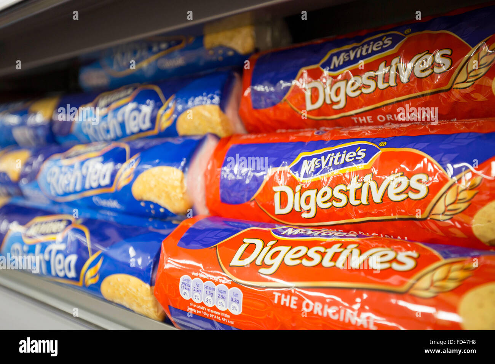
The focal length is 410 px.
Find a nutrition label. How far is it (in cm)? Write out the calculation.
Pixel: (211, 294)
Opposite edges: (178, 283), (242, 304)
Size in pixels = sqrt((242 - 178)**2 + (304 - 283)**2) = 67 px
Physical size ~ 4.5 cm
Distance = focal length * physical size / size in pixels = 410 * 4.5 / 67 = 27.5 cm
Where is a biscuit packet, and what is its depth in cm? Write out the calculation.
Pixel: (181, 53)
Opposite edges: (79, 77), (287, 29)
Size in pixels = sqrt((287 - 79)**2 + (77 - 29)**2) = 213 px
Physical size ~ 20.1 cm
Distance = focal length * physical size / size in pixels = 410 * 20.1 / 213 = 38.7 cm
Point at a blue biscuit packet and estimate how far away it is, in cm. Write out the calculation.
Pixel: (125, 176)
Opposite edges: (21, 179), (202, 174)
Size in pixels = sqrt((202 - 21)**2 + (179 - 174)**2) = 181 px
Physical size ~ 16.6 cm
Distance = focal length * physical size / size in pixels = 410 * 16.6 / 181 = 37.6 cm
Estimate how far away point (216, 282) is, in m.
0.274
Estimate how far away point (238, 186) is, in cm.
32.1
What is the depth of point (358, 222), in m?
0.276
